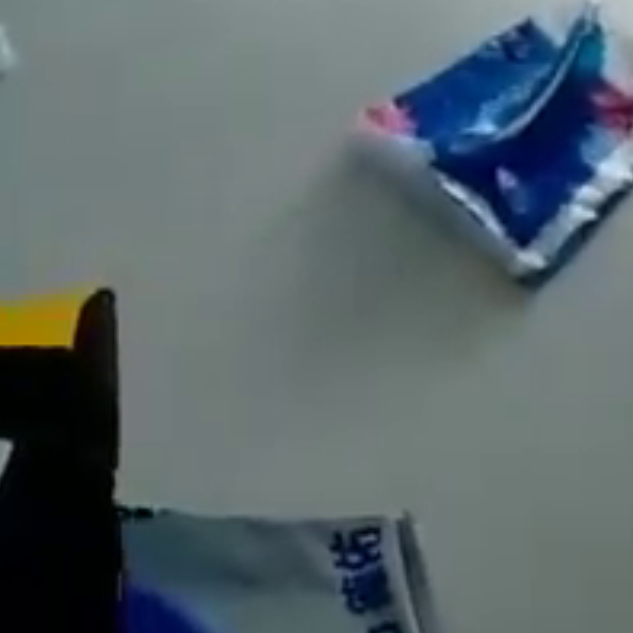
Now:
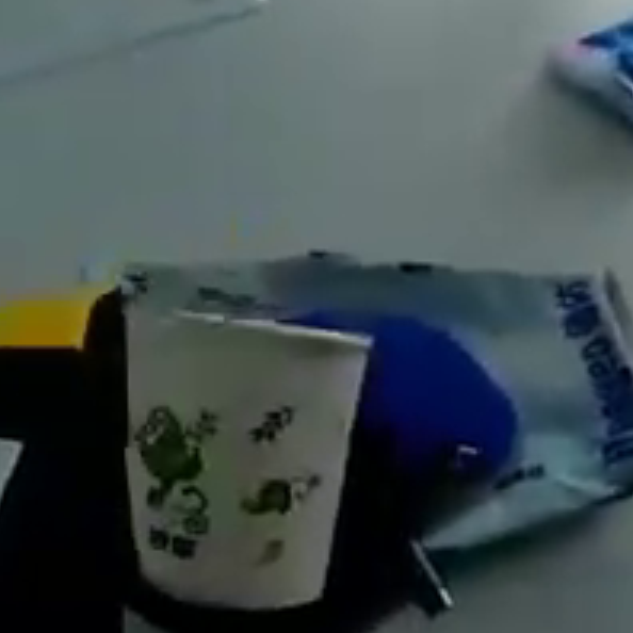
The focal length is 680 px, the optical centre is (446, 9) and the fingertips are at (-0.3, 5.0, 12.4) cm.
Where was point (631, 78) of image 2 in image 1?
[452, 176]
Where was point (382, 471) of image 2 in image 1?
out of view
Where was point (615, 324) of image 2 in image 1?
[409, 605]
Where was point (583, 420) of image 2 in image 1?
out of view
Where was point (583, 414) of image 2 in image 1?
out of view
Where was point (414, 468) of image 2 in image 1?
out of view
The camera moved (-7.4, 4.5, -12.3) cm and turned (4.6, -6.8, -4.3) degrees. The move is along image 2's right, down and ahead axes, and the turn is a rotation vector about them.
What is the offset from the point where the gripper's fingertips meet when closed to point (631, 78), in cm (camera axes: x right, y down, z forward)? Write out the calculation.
Match in image 1: (452, 176)
Lens distortion: small
Without the rotation = (452, 176) rotated by (-4.6, 6.8, 4.3) degrees = (519, 240)
Parallax in y = 240 − 78 = 162 px
Pixels from centre = 240 − 9 = 231 px
Depth = (focal length × move down − pixels from centre × move ahead) ÷ parallax = (680 × 4.5 − 231 × (-12.3)) ÷ 162 = (3060 − (-2841.3)) ÷ 162 = 5901.3 ÷ 162 = 36.4 cm
Right of the camera ≈ 10.2 cm
Down from the camera ≈ 3.8 cm
Offset = (right, down, depth) − fingertips = (10.2, 3.8, 36.4) − (-0.3, 5.0, 12.4) = (10.5, -1.2, 24.0) cm
Would the fingertips close on that exact spot? no
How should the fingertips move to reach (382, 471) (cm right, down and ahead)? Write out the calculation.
Match in image 1: out of view, so can't triangulate
Estimated depth ≈ 17.9 cm
Right of the camera ≈ -2.0 cm
Down from the camera ≈ 14.7 cm
Offset = (right, down, depth) − fingertips = (-2.0, 14.7, 17.9) − (-0.3, 5.0, 12.4) = (-1.7, 9.7, 5.5) cm
Would the fingertips close on that exact spot? no
